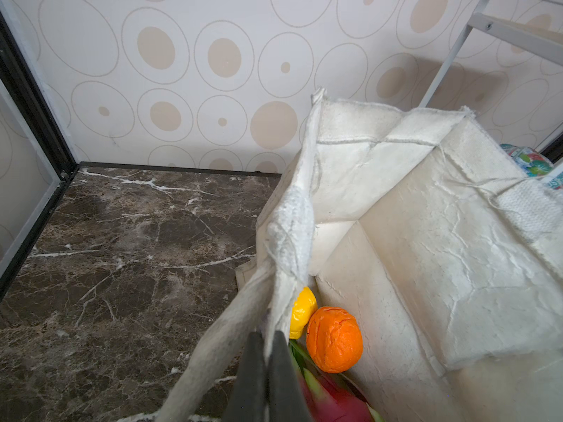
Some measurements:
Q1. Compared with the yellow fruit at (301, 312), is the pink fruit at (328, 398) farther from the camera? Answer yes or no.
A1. no

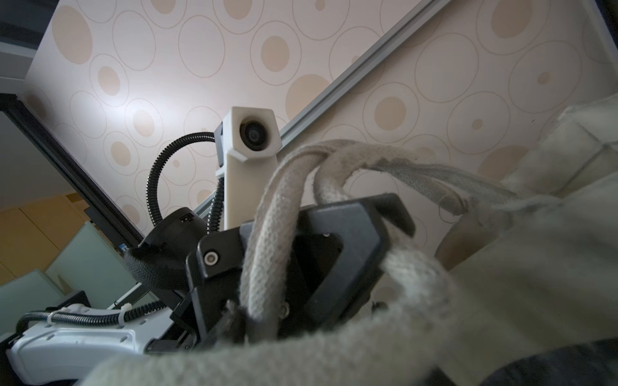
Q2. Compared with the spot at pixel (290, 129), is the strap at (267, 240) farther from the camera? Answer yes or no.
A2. no

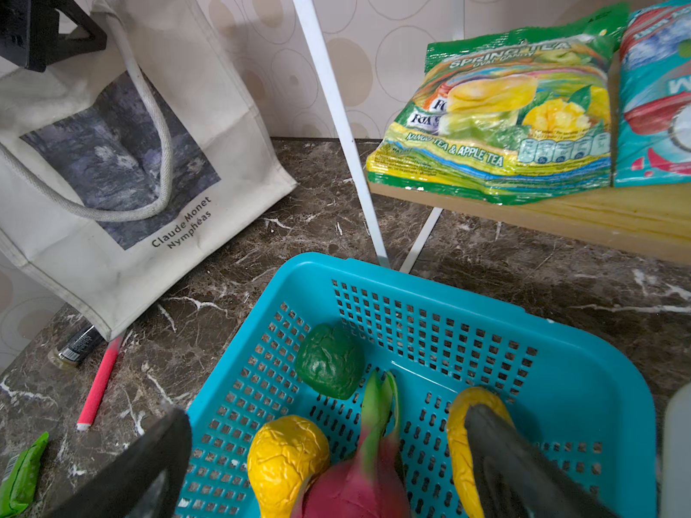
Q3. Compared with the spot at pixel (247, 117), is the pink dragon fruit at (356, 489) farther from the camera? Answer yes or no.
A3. no

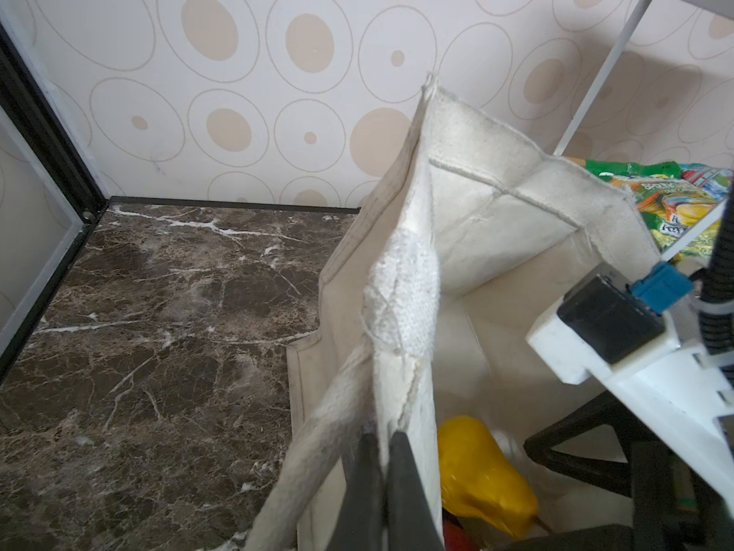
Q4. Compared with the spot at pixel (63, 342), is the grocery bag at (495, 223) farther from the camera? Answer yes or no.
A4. no

